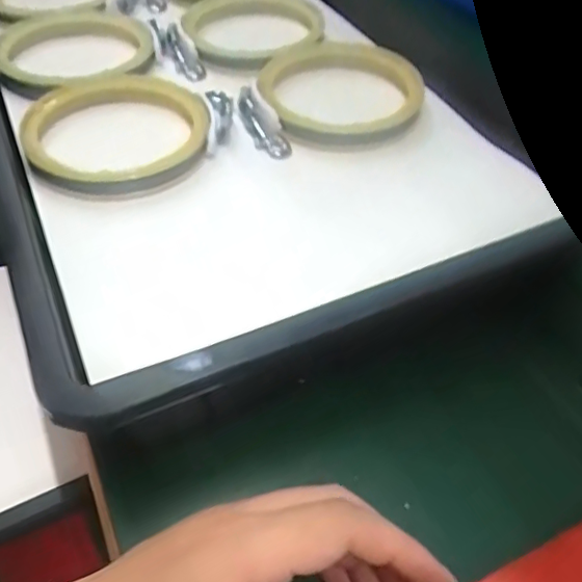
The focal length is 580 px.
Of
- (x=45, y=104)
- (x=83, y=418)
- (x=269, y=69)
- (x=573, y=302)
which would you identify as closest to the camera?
(x=83, y=418)

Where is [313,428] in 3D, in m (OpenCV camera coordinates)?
(0.013, 0.083, 0.352)

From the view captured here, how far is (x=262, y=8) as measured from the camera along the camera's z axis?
547 millimetres

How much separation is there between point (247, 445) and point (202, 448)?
0.028 meters

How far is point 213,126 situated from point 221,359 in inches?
7.93

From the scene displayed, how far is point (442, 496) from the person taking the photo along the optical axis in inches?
14.91

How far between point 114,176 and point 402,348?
0.206 meters

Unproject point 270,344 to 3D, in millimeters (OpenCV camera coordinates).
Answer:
(-9, 25, 268)

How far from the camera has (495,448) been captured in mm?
376

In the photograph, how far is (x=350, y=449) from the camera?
1.198 feet

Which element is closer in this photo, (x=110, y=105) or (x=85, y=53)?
(x=110, y=105)

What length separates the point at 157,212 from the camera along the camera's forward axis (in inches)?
15.03

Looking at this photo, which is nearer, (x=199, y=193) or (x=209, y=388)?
(x=209, y=388)

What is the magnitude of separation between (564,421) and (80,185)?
0.339 meters

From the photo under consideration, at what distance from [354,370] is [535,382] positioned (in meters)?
0.123

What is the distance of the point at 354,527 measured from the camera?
0.218 metres

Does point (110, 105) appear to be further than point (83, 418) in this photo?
Yes

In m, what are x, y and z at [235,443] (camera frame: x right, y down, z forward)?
(-0.032, 0.087, 0.335)

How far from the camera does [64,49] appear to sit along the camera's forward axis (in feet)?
1.621

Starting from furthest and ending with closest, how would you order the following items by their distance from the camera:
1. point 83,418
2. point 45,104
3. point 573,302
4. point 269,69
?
point 269,69
point 45,104
point 573,302
point 83,418

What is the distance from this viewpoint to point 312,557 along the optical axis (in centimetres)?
21.2

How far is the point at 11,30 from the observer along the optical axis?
48.0cm

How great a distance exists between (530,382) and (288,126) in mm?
240
